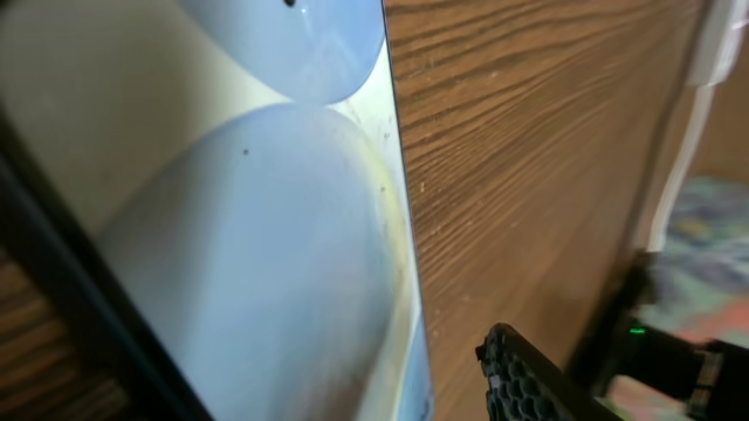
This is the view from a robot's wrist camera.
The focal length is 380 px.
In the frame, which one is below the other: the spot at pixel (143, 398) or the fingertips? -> the spot at pixel (143, 398)
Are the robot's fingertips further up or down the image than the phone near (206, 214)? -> down
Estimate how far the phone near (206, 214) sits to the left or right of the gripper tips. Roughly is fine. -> left: 3 cm
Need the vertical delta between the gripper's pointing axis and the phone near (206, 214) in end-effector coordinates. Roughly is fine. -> up: 4 cm
